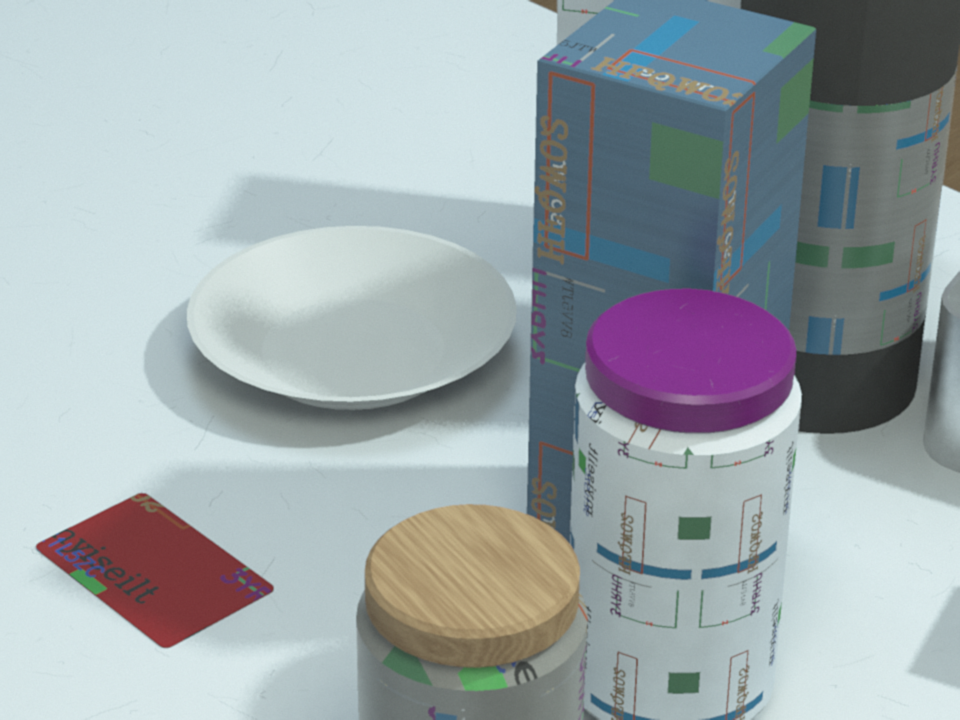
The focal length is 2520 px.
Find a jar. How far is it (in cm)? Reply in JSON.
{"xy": [683, 504], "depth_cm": 83.4}
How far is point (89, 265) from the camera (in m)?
1.17
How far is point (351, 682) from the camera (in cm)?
92.6
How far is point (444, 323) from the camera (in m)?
1.12
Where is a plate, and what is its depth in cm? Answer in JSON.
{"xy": [351, 315], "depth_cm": 113.0}
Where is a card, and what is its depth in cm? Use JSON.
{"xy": [154, 569], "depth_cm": 97.9}
